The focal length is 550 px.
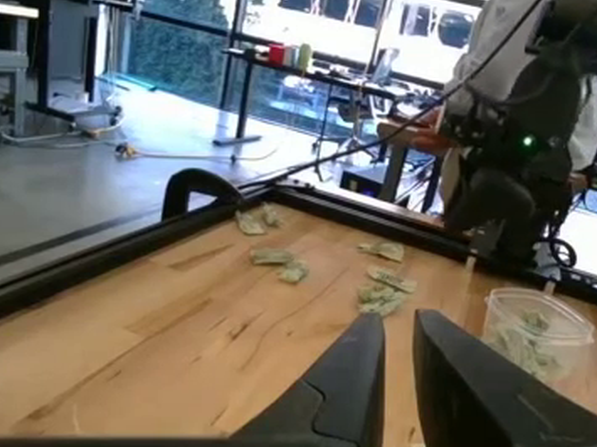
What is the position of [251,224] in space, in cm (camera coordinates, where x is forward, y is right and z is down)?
(70.8, -5.8, 0.2)

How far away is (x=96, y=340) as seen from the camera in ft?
1.380

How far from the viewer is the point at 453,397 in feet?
0.249

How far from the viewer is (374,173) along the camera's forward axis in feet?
8.736

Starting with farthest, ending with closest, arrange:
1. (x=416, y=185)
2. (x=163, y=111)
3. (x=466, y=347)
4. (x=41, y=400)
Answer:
(x=163, y=111)
(x=416, y=185)
(x=41, y=400)
(x=466, y=347)

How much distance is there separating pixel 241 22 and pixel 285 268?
390.0cm

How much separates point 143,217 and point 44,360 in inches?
110.96

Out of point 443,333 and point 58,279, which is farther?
point 58,279

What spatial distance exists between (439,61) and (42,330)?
12.397 feet

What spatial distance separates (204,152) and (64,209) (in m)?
1.271

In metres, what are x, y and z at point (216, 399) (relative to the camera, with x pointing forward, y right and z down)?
(0.380, -0.056, 0.122)

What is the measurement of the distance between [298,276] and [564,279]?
1.193 feet

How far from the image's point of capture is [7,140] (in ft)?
12.545

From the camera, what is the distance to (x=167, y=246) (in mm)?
605

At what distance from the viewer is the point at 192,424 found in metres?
0.352

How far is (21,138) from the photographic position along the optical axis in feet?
12.543

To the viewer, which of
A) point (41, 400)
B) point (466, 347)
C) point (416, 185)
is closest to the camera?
point (466, 347)

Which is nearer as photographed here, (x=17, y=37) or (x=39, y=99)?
(x=17, y=37)

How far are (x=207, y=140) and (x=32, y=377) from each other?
406.9cm

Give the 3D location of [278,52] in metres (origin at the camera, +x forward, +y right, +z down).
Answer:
(3.818, -0.126, -1.171)

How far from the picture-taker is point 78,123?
418.2cm

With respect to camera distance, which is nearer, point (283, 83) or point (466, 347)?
point (466, 347)

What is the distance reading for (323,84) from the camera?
12.665ft
